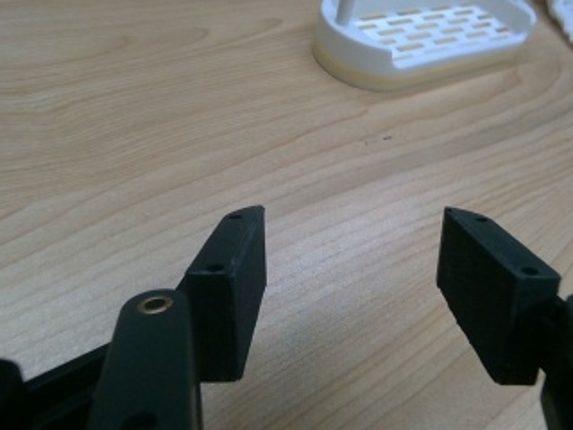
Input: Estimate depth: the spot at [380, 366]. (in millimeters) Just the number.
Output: 124
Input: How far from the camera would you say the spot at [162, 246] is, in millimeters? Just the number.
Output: 142
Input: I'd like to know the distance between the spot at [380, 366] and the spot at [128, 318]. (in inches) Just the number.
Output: 3.4
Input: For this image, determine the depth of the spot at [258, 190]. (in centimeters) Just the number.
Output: 16.2
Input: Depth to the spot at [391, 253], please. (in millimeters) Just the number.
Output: 151
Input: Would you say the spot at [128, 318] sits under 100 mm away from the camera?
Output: Yes.
